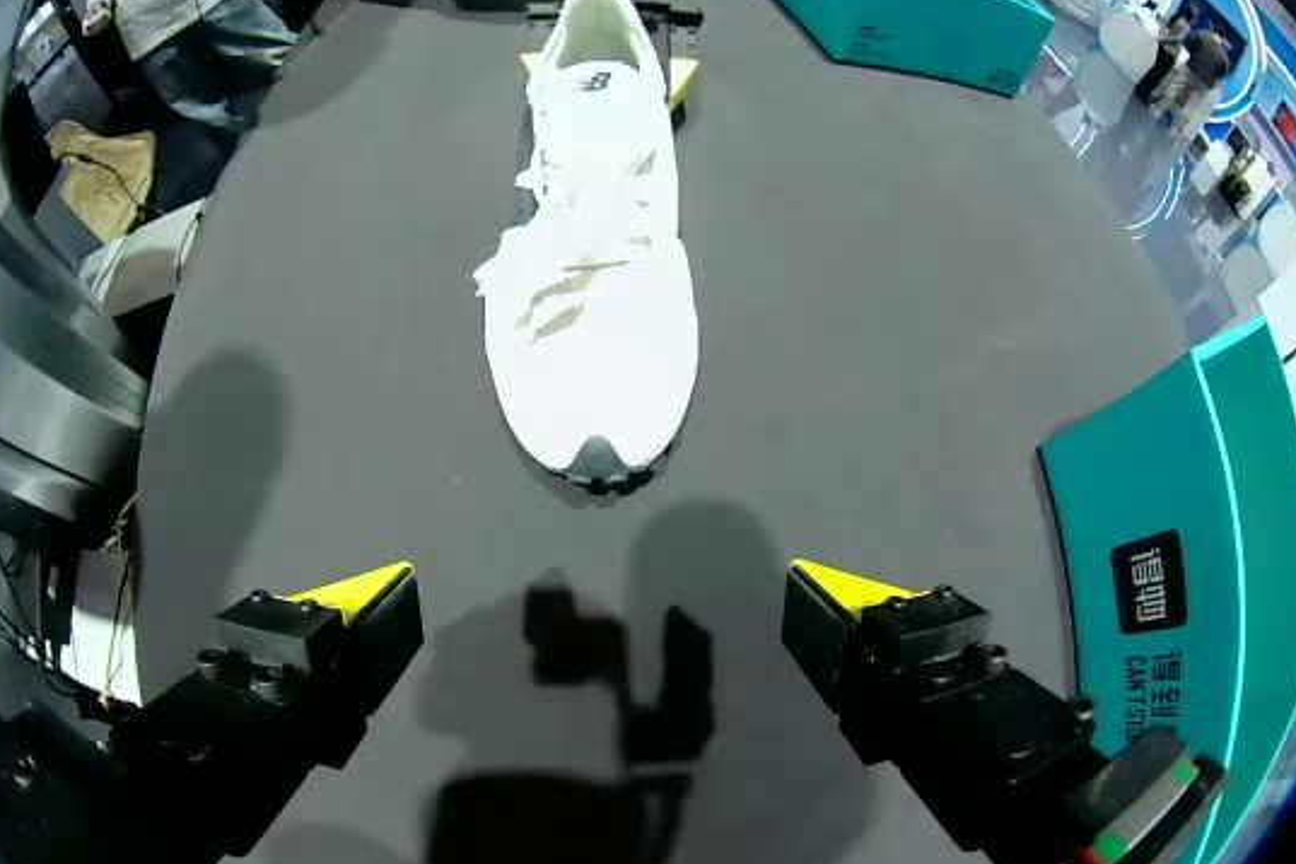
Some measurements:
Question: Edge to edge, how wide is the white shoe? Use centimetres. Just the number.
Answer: 8.6

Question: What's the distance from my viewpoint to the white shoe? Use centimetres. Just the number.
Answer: 21.7

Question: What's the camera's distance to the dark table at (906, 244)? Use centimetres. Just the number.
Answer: 30.6

